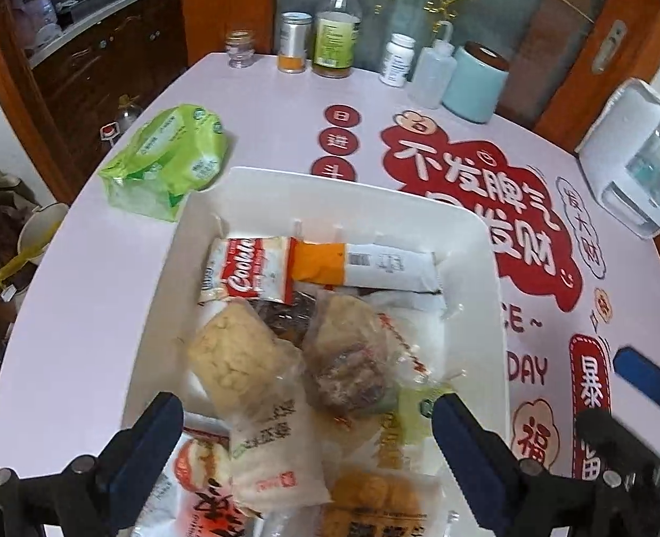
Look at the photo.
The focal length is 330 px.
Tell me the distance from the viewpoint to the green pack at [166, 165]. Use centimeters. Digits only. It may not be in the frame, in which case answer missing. 30.5
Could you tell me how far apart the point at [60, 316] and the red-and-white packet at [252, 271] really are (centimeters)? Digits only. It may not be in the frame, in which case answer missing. 20.6
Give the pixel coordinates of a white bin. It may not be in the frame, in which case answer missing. [493, 286]
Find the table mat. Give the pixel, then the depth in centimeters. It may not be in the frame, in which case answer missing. [471, 186], 42.4 cm
